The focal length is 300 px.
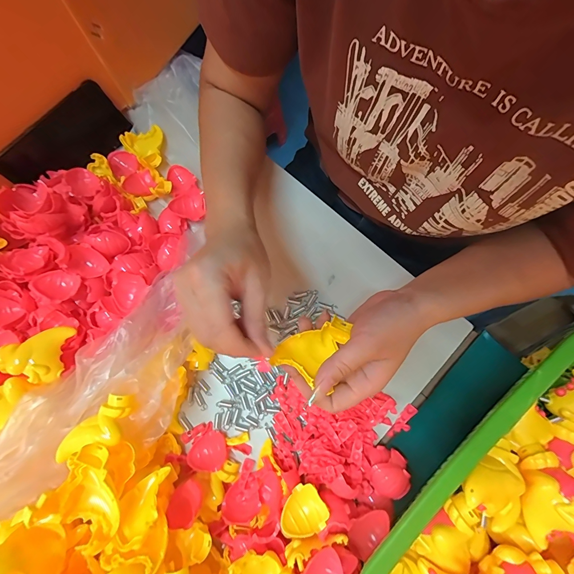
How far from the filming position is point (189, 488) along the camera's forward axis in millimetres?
302

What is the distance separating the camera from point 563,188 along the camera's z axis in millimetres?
209

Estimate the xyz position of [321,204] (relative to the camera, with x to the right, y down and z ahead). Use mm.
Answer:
(49, -116, 422)

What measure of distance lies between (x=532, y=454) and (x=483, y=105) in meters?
0.308

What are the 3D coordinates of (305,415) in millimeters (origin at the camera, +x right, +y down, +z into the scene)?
(21, 146, 342)

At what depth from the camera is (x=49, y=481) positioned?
0.875 feet

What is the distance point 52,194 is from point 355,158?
1.085ft

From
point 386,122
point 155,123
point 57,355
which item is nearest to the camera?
point 386,122

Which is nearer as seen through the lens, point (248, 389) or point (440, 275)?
point (440, 275)

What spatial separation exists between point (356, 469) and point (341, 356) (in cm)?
16.3

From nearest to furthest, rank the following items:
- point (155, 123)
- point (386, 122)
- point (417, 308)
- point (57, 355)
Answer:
1. point (417, 308)
2. point (386, 122)
3. point (57, 355)
4. point (155, 123)

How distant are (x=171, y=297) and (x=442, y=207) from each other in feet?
0.993

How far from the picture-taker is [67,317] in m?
0.326

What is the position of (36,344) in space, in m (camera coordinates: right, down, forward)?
(-0.255, 0.059, 0.307)

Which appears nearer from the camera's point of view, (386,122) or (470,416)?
(386,122)

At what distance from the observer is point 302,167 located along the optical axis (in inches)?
20.00

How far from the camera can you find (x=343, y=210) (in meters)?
0.425

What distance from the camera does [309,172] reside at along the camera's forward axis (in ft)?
1.618

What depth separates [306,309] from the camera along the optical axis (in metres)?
0.375

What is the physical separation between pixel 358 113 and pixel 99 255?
318 mm

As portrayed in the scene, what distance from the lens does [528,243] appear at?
287mm

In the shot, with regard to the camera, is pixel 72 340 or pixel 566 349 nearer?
pixel 566 349

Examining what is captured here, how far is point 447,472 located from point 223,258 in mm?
257
